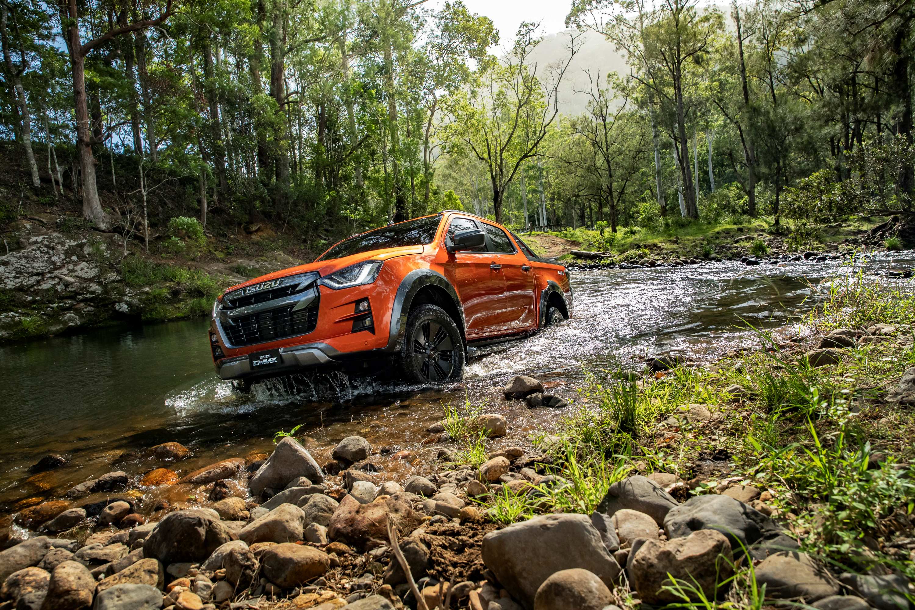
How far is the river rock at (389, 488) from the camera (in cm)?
235.7
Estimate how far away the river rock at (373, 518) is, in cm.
191.8
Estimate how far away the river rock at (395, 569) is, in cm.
160.2
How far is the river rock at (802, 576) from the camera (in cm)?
119.5
